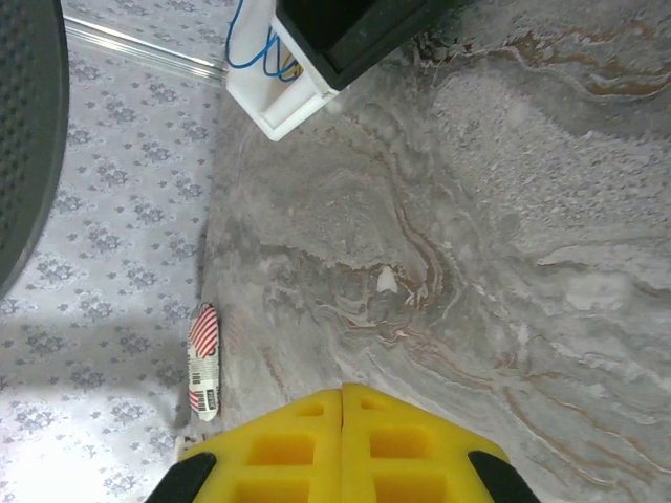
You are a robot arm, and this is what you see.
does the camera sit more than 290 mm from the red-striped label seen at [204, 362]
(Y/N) Y
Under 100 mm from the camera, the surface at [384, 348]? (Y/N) N
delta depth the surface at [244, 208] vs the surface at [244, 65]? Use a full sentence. Depth-wise, the surface at [244, 208] exceeds the surface at [244, 65] by 189 mm.
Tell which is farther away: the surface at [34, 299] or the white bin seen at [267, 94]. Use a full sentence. Between the surface at [34, 299] and the white bin seen at [267, 94], the greater distance from the camera belongs to the surface at [34, 299].
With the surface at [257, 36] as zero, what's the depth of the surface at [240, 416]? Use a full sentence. From the viewpoint, the surface at [240, 416] is farther than the surface at [257, 36] by approximately 96 mm.
